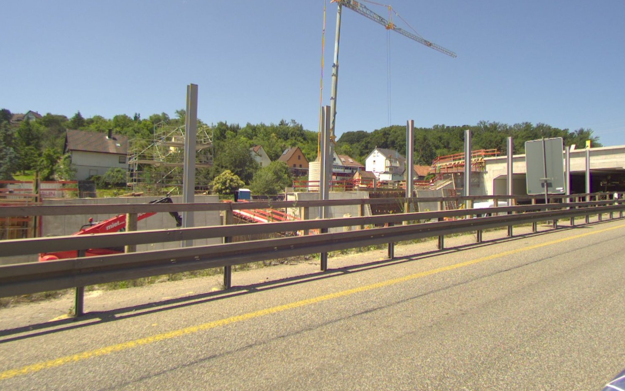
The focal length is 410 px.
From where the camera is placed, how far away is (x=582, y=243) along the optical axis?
11.1 meters

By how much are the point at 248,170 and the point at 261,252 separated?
141ft

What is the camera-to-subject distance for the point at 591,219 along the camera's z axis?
1838 cm

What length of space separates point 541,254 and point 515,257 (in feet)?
3.07

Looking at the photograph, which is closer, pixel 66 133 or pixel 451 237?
pixel 451 237

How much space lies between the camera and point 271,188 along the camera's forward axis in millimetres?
69485

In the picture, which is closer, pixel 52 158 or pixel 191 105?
pixel 191 105

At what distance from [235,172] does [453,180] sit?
39340 millimetres

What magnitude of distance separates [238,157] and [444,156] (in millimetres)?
36162

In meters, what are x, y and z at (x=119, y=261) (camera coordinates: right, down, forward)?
(-8.62, 2.84, 18.00)

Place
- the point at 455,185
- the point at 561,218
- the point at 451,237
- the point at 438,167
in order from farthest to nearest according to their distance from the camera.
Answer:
the point at 438,167, the point at 455,185, the point at 561,218, the point at 451,237

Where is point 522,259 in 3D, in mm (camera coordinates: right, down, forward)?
(4188, 1225, 8569)

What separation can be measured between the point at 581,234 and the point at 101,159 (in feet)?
262

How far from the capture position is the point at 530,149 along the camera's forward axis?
16.4 meters

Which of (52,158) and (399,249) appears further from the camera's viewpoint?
(52,158)

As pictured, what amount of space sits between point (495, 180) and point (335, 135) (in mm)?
23371

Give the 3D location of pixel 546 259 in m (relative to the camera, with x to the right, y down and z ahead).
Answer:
(4.67, 1.22, 8.60)

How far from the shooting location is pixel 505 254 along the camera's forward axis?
9109 mm

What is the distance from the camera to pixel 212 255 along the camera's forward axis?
70.3ft

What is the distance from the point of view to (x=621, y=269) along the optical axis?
7.75 m

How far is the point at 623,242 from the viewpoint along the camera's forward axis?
11.5 m

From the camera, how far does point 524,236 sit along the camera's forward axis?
40.9 feet

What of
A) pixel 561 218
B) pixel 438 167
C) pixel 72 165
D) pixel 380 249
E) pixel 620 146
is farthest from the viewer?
pixel 72 165
